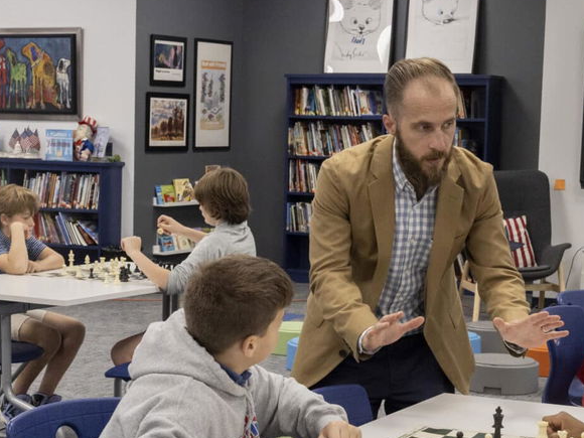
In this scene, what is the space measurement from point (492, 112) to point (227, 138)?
105 inches

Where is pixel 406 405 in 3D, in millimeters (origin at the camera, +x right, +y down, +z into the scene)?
(310, 505, 3697)

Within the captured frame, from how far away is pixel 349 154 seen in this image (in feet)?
12.0

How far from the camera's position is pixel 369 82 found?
1214cm

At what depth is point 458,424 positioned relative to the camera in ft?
10.6

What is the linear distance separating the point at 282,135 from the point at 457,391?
9.40m

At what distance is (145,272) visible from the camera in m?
6.40

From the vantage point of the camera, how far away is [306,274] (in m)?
13.1

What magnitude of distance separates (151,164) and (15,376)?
17.3ft

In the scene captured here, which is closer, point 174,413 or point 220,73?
point 174,413

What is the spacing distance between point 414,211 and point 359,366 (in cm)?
43

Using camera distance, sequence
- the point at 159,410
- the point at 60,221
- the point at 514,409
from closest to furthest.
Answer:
1. the point at 159,410
2. the point at 514,409
3. the point at 60,221

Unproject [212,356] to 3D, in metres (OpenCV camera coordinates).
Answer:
(-0.15, 0.27, 2.66)

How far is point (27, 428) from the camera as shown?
2.80 metres

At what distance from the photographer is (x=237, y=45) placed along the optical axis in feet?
42.9

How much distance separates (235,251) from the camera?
6060mm

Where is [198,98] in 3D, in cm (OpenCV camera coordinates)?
(-85, -109, 1252)

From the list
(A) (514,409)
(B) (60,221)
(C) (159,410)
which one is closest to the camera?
(C) (159,410)

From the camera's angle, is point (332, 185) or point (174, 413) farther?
point (332, 185)

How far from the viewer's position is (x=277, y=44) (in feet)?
42.5

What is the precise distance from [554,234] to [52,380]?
5555 millimetres

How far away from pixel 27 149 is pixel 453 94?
8.98 metres

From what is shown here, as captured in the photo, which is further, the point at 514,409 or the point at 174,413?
the point at 514,409
